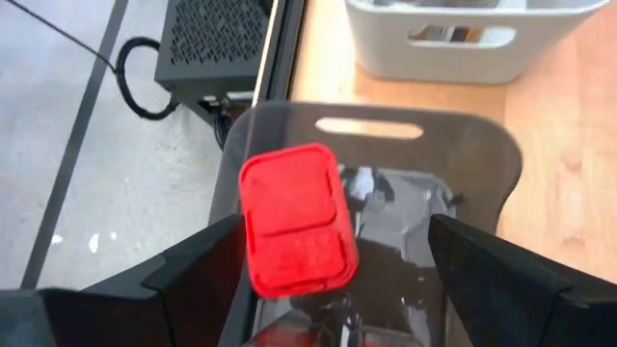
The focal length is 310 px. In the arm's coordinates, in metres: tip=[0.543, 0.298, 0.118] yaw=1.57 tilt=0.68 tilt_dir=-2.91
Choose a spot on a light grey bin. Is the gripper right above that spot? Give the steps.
Light grey bin: at (463, 43)
Spot straight below the gripper: (346, 240)
Error right in the image ≈ 0.073 m
Error up in the image ≈ 0.119 m
Image right, in the arm's axes = (cos(yaw), sin(yaw)) = (cos(1.57), sin(1.57)) = (0.001, 1.000)
Image up, in the arm's axes = (-sin(yaw), cos(yaw)) = (-1.000, 0.001)
Move = error right × image right + error up × image up = 0.073 × (0.001, 1.000) + 0.119 × (-1.000, 0.001) = (-0.119, 0.073) m
New position = tip + move = (0.543, 0.298) + (-0.119, 0.073) = (0.424, 0.371) m
Length of the move = √((-0.119)² + 0.073²) = 0.140 m
Lined up (within 0.02 m)? 0.140 ≥ 0.02, so no
